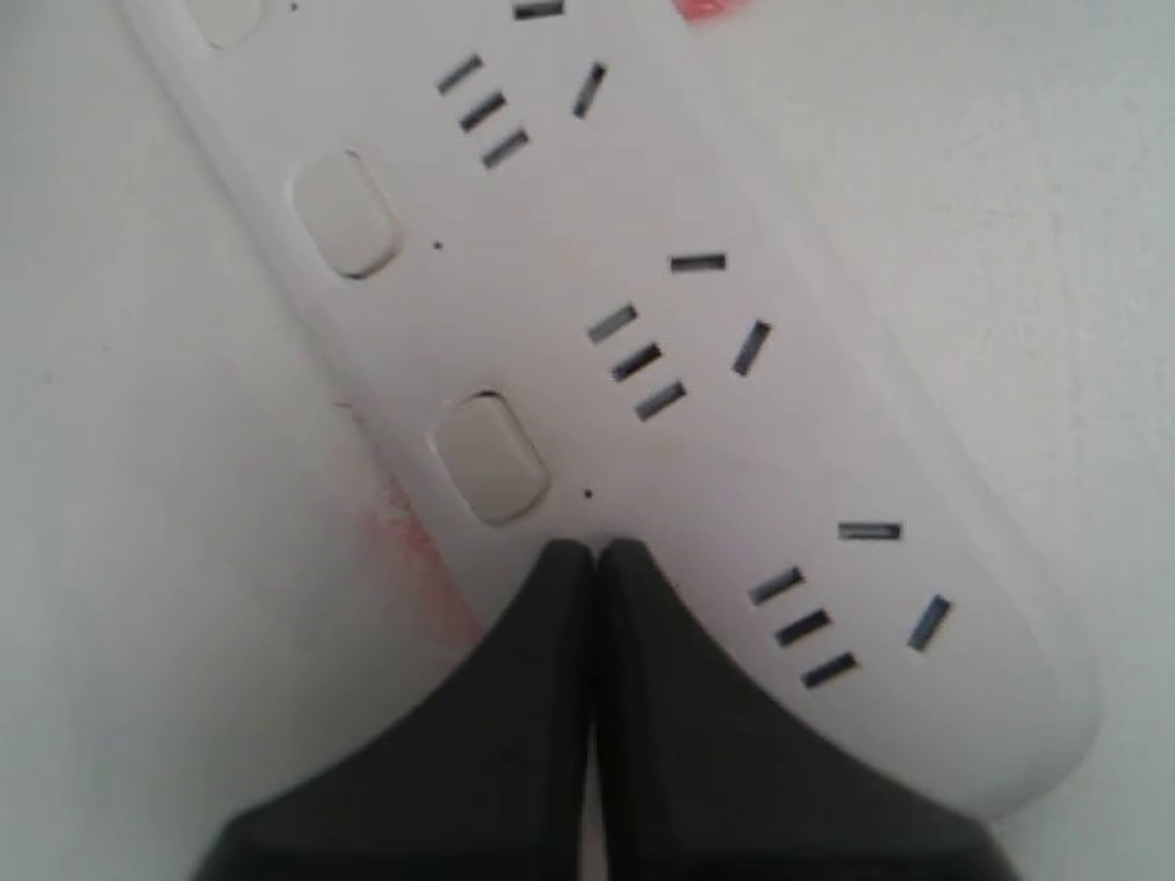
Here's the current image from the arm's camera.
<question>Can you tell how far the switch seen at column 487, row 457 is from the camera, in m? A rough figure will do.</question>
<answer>0.13</answer>
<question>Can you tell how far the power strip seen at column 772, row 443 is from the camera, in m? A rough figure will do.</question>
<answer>0.12</answer>
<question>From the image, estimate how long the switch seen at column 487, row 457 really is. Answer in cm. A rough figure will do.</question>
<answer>2</answer>
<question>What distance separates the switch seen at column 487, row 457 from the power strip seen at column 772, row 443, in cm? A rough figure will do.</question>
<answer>4</answer>
